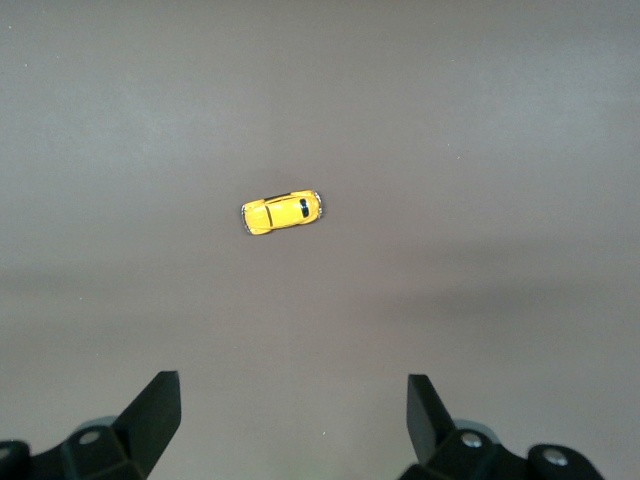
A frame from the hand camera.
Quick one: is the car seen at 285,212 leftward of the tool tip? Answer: yes
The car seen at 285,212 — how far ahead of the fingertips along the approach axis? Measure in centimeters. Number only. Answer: 37.2
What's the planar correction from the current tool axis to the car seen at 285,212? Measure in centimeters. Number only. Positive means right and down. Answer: -3.6, -5.7
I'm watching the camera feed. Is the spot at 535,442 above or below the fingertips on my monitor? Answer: below
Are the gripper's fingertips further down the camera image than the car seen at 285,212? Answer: yes
